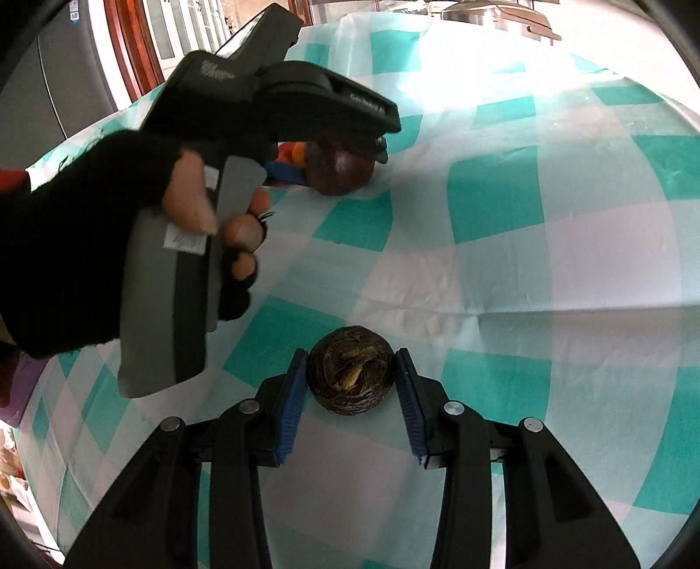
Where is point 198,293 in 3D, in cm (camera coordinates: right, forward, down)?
(-5.0, 7.8, 0.1)

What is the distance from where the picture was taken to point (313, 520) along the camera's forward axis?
8.0 cm

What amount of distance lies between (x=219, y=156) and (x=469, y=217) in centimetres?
11.3

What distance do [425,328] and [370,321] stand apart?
2.8 centimetres

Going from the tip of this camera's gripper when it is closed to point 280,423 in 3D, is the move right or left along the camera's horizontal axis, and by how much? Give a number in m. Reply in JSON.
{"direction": "left", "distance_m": 0.022}

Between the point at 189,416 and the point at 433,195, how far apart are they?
18.5cm

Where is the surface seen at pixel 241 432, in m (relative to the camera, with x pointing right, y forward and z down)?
(-0.031, 0.063, 0.039)

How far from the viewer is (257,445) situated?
0.206 feet

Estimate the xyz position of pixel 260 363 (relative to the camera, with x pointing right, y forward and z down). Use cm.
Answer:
(-4.7, 13.0, 3.8)

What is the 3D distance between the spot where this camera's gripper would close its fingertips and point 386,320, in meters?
0.028

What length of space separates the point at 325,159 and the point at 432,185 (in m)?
0.082

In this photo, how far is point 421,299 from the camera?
136mm

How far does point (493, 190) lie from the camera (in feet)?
0.351

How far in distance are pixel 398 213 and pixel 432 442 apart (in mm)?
143

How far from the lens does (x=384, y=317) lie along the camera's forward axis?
13.7 centimetres

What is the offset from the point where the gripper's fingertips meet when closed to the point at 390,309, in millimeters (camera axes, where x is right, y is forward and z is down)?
(19, 9, -27)

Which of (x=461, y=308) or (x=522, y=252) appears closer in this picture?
(x=522, y=252)

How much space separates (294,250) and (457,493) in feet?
0.535

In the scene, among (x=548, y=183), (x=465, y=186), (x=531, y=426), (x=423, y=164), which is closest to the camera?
(x=531, y=426)

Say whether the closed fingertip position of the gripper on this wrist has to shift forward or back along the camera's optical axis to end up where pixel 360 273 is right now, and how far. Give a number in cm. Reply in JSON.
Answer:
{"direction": "forward", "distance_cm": 2.7}

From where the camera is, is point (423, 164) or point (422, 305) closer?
point (422, 305)

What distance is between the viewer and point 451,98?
7.47 inches

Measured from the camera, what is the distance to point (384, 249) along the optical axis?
164 mm

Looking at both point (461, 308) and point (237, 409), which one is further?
point (461, 308)

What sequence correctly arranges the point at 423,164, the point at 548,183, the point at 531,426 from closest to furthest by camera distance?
1. the point at 531,426
2. the point at 548,183
3. the point at 423,164

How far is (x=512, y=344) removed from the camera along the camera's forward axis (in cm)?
9.7

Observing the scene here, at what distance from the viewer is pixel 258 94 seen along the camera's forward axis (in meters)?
0.063
